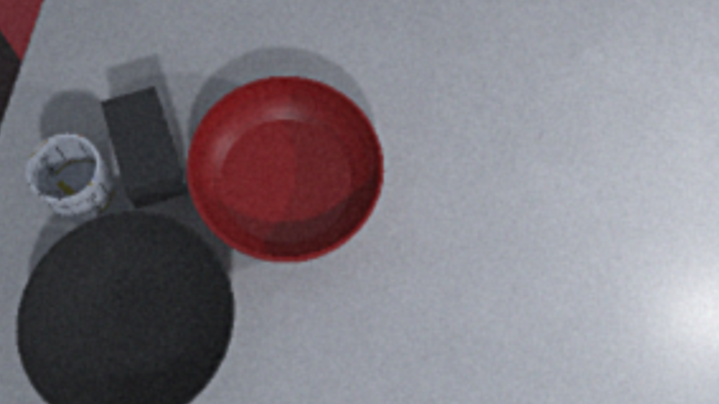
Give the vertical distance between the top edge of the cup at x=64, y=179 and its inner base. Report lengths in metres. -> 0.057 m
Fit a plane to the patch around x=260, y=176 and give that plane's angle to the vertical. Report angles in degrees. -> 90°
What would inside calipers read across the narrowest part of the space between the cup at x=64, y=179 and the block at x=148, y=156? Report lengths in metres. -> 0.011 m
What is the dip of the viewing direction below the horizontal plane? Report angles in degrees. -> 72°
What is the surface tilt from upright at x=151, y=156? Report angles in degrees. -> 90°
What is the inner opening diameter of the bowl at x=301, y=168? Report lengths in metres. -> 0.161 m
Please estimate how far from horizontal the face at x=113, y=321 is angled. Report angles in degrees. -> 0°
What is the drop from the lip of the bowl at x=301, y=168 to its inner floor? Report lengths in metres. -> 0.040 m
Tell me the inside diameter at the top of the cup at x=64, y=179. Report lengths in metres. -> 0.053 m
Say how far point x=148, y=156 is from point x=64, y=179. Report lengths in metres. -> 0.093 m
